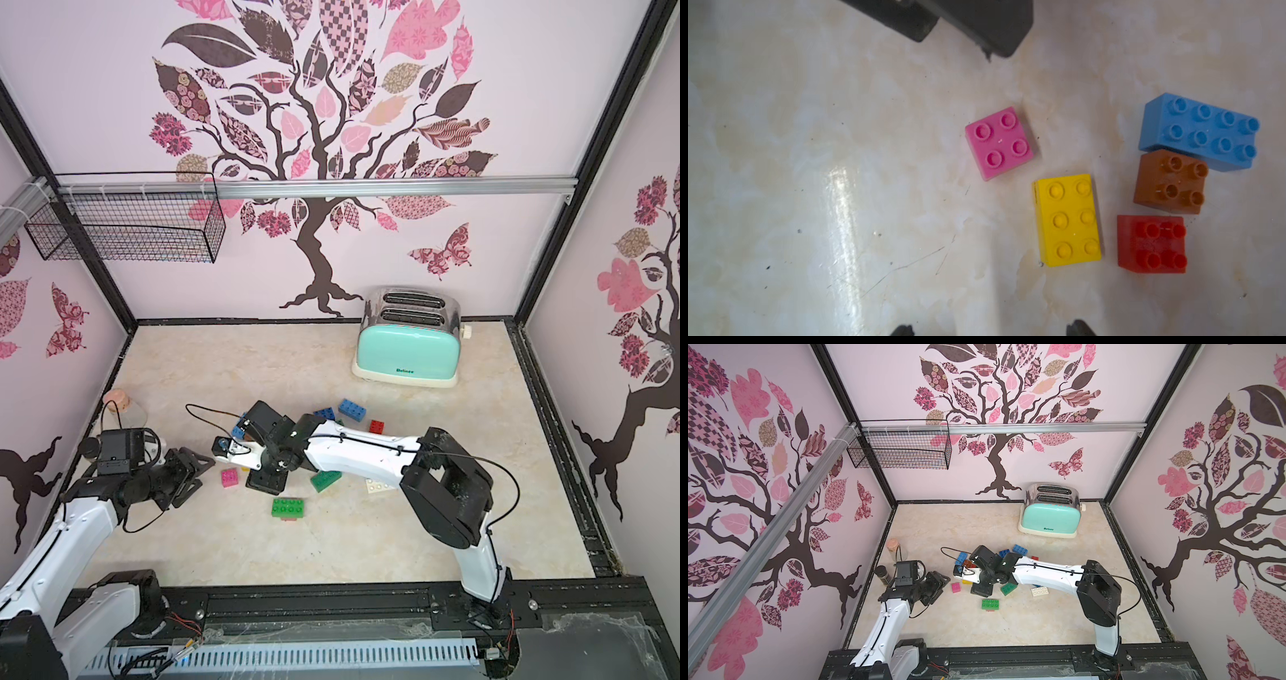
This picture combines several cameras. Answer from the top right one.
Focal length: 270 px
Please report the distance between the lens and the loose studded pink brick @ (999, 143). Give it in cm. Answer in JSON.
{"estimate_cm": 16.0}

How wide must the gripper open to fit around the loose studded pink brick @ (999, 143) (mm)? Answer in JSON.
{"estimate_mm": 34}

